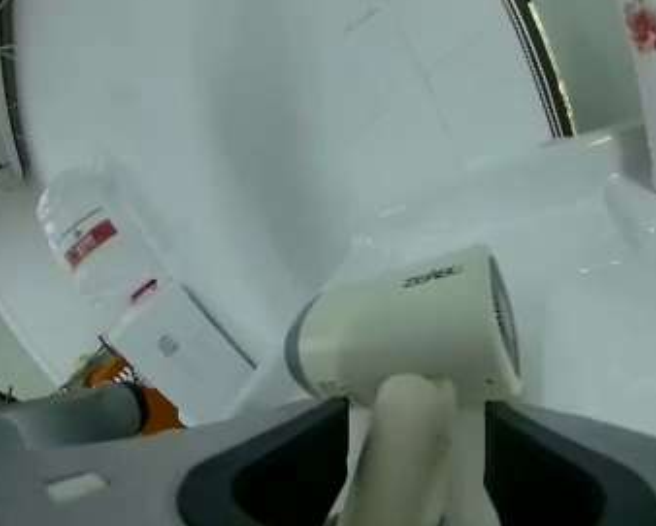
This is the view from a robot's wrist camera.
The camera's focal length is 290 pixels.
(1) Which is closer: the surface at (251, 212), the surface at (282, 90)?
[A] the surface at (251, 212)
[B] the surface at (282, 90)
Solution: B
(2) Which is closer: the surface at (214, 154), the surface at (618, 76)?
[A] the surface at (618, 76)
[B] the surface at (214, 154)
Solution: A
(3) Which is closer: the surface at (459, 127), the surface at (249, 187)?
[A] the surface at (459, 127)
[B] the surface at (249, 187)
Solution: A
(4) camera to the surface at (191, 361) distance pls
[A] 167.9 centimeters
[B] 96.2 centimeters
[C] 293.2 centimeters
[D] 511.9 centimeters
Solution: B
